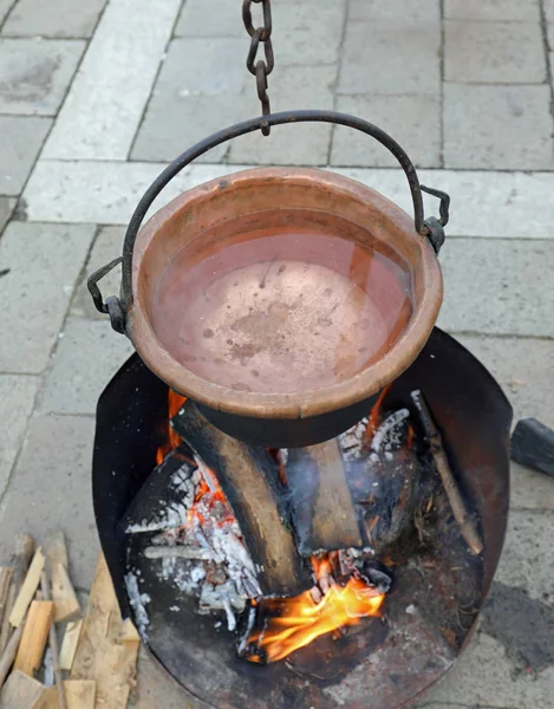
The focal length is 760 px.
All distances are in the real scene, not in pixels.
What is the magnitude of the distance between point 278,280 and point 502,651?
1.38 m

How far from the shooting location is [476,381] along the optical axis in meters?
2.23

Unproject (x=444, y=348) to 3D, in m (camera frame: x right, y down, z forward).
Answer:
(0.51, -0.02, 2.29)

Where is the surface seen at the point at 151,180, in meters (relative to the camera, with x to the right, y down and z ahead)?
(-0.64, -0.89, 3.85)

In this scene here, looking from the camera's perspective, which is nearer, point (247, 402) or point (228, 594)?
point (247, 402)

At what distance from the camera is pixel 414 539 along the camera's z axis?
2.35m

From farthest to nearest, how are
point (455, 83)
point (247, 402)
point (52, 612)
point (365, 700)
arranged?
point (455, 83)
point (52, 612)
point (365, 700)
point (247, 402)

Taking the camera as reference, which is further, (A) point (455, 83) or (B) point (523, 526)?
(A) point (455, 83)

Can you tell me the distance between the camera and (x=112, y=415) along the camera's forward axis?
2.28m

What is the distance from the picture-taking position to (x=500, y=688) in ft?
7.62

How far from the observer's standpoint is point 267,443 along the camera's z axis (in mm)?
1799

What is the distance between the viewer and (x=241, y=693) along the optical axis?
84.0 inches

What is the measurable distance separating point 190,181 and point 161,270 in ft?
6.58

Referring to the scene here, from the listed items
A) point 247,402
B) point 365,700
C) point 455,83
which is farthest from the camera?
point 455,83

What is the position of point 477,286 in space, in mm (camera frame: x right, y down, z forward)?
(878, -297, 3314)

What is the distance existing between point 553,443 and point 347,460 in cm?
77

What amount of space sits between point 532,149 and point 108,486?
2759 millimetres

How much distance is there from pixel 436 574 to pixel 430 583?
3 cm

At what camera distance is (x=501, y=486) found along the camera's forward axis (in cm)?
214

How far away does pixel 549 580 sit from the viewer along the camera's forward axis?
2.51 meters

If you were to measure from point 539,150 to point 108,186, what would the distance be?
219 cm

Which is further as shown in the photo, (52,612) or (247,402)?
(52,612)

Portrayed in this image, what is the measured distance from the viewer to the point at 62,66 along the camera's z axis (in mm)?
4547
